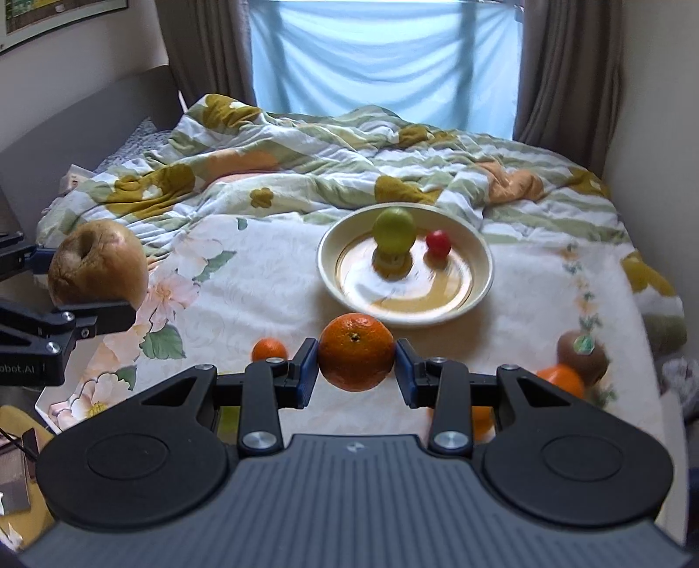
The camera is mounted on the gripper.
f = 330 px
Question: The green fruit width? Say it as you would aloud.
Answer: two inches

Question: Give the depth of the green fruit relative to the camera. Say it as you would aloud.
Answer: fourteen inches

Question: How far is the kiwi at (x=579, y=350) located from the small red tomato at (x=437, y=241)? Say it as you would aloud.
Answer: eight inches

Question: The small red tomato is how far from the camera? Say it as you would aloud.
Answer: fifteen inches

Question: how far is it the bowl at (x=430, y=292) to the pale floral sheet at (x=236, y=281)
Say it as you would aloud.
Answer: nine inches

